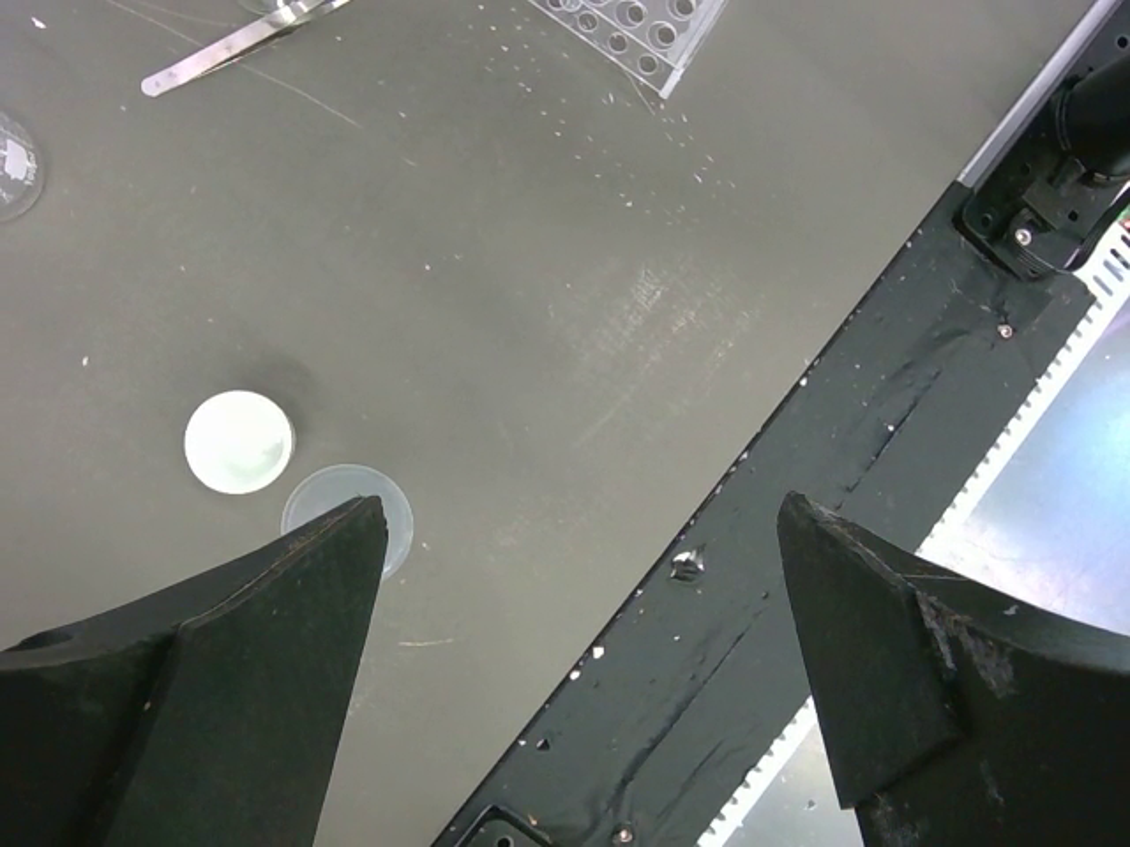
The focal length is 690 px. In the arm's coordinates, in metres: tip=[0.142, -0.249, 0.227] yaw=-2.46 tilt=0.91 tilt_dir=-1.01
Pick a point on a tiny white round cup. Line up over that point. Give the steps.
Tiny white round cup: pixel (237, 436)
Spot straight below the gripper: (518, 474)
Offset right in the picture ≈ -0.129 m
Offset up in the picture ≈ 0.019 m
Picture right, in the arm's axes = (cos(yaw), sin(yaw)) = (cos(-2.46), sin(-2.46)) = (-0.777, -0.630)
Picture up, in the arm's axes = (-sin(yaw), cos(yaw)) = (0.630, -0.777)
Move = offset right × picture right + offset up × picture up = -0.129 × (-0.777, -0.630) + 0.019 × (0.630, -0.777) = (0.112, 0.067) m
Goal = tip + move = (0.142, -0.249) + (0.112, 0.067) = (0.254, -0.182) m
Distance to move = √(0.112² + 0.067²) = 0.131 m
Lined up already (within 0.02 m)? 0.131 ≥ 0.02, so no
